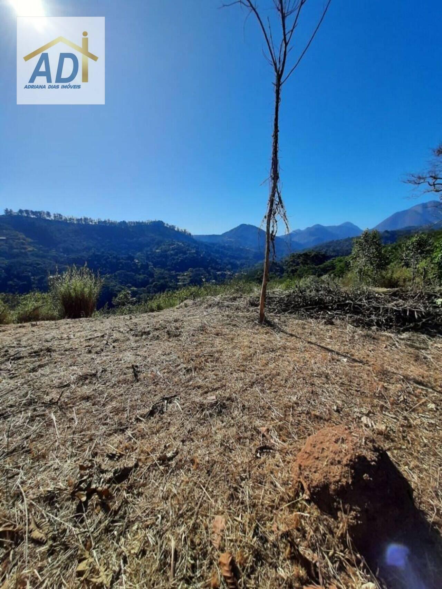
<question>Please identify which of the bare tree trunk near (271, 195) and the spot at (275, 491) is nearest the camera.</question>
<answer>The spot at (275, 491), it seems.</answer>
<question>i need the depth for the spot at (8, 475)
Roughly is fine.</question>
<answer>Approximately 2.0m.</answer>
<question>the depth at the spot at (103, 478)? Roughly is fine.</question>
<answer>I'd estimate 2.0m.</answer>
